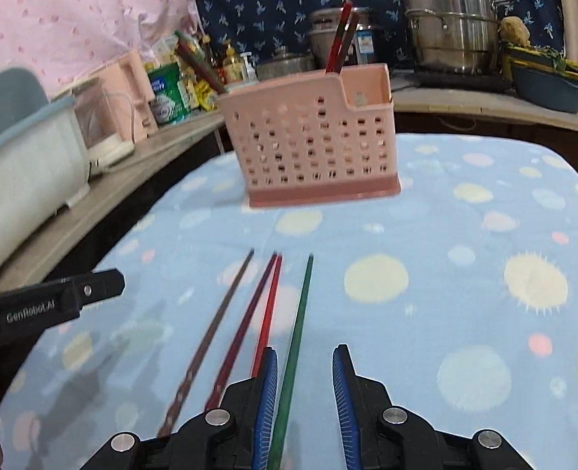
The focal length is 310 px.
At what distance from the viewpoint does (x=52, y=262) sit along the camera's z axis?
32.1 centimetres

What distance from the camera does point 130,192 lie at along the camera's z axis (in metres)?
0.456

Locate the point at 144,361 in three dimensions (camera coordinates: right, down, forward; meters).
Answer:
(-0.123, 0.101, 0.228)

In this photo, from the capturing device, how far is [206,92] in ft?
3.363

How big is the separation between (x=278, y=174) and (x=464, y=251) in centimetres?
21.8

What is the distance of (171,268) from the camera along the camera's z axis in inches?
12.91

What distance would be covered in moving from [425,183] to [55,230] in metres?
0.522

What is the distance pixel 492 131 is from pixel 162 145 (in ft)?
2.511

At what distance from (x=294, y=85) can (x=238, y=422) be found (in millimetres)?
301

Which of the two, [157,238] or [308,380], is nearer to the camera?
[308,380]

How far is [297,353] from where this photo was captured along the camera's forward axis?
203 mm

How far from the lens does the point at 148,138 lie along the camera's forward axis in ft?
2.456

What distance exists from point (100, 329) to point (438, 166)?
0.459m

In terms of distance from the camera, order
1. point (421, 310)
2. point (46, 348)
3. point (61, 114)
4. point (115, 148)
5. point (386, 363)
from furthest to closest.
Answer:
point (115, 148)
point (61, 114)
point (46, 348)
point (421, 310)
point (386, 363)

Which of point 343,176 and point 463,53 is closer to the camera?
point 343,176

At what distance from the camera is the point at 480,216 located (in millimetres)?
280

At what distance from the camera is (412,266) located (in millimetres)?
246

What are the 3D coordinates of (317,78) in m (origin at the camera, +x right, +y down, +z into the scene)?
(0.027, -0.158, 0.287)

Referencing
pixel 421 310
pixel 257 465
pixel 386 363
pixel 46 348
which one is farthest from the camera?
pixel 46 348

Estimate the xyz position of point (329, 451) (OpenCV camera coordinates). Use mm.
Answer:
(22, 118, 142)

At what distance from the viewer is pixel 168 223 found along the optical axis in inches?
16.76

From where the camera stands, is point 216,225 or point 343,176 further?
point 216,225

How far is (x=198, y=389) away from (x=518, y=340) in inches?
8.95
